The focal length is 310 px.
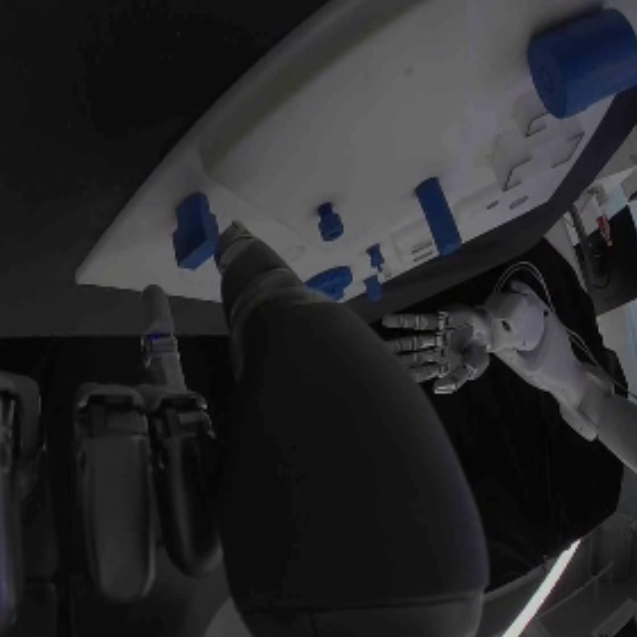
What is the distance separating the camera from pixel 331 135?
0.120 metres

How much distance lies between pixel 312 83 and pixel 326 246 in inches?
5.28

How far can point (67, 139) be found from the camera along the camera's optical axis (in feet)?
0.269

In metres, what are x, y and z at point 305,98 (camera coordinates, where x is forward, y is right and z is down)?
(0.098, -0.001, -0.061)

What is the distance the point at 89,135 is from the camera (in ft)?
0.285

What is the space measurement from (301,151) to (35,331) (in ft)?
0.782

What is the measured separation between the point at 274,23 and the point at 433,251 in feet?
1.046

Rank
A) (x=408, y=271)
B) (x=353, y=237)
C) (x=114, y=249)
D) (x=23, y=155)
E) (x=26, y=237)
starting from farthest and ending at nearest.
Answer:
(x=408, y=271) > (x=353, y=237) > (x=114, y=249) > (x=26, y=237) > (x=23, y=155)

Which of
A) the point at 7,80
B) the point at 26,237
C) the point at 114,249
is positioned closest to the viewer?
the point at 7,80

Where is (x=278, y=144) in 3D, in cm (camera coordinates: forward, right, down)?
(11.3, -1.3, -5.4)

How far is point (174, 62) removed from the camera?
0.276 feet

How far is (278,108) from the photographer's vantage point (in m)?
0.098

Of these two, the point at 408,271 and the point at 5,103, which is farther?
the point at 408,271

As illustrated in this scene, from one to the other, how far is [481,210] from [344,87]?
247mm

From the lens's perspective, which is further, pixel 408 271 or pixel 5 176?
pixel 408 271

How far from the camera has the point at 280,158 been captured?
121 millimetres

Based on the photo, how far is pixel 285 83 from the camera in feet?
0.317

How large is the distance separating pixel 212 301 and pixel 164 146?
18.3 centimetres

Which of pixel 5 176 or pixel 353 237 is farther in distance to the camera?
pixel 353 237

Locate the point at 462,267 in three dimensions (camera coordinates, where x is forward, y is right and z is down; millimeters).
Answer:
(617, 301, -86)

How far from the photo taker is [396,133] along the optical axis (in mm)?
135

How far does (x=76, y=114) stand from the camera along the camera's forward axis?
7.7 cm

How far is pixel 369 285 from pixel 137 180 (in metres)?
0.327
